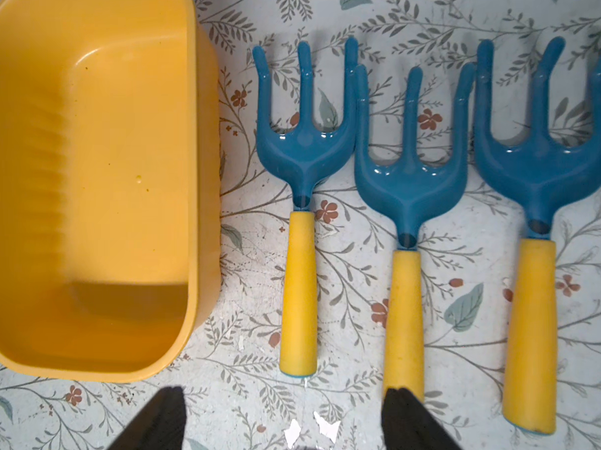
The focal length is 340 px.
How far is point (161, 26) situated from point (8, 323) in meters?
0.237

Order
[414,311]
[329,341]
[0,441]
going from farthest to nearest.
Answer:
[0,441], [329,341], [414,311]

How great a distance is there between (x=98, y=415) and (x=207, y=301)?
16.1 centimetres

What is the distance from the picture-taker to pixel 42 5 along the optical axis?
0.233 meters

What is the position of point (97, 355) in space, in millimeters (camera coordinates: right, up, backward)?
(-141, -84, -230)

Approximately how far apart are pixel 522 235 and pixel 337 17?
0.193m

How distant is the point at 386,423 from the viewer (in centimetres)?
9.9

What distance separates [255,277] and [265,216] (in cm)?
4.4

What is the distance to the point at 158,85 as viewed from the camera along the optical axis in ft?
0.892

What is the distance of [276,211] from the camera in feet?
0.833

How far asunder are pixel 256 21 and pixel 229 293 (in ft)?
0.659

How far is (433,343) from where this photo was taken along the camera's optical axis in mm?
232

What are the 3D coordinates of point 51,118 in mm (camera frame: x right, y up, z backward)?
(-211, 84, -274)

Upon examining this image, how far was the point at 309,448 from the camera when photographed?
24.4 centimetres

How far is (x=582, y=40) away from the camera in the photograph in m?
0.221

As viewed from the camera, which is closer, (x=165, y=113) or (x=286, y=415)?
(x=286, y=415)

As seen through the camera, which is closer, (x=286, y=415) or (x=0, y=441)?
(x=286, y=415)

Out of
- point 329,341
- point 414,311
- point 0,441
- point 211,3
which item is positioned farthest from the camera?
point 0,441

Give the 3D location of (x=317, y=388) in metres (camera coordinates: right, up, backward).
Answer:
(0.012, -0.109, -0.244)

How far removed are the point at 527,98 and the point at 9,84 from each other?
14.61 inches

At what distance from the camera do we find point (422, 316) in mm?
220

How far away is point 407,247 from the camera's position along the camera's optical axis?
9.01 inches

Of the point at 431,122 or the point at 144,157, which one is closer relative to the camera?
the point at 431,122
